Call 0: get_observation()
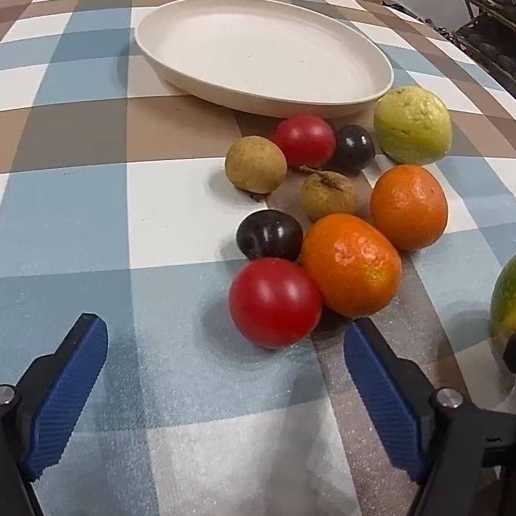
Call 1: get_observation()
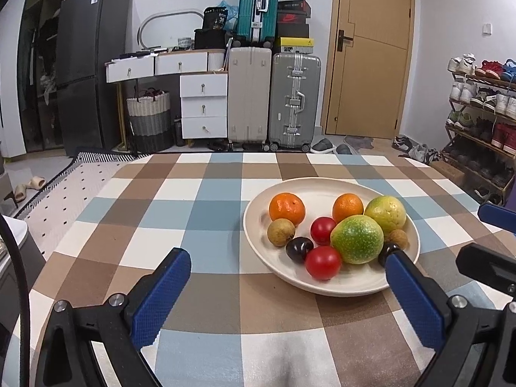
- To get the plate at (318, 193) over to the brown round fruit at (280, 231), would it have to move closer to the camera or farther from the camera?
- closer
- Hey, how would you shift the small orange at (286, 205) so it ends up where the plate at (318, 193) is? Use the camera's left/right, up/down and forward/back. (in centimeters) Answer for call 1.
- right 5.2 centimeters, then up 1.2 centimeters, then forward 8.8 centimeters
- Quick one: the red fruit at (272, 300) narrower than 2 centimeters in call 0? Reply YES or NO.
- NO
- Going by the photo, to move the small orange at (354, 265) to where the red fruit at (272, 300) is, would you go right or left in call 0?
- left
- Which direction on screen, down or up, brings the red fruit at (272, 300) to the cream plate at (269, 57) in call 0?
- up
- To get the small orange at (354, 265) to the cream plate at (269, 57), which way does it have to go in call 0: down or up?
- up
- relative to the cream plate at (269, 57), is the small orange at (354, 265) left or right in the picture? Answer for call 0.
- right
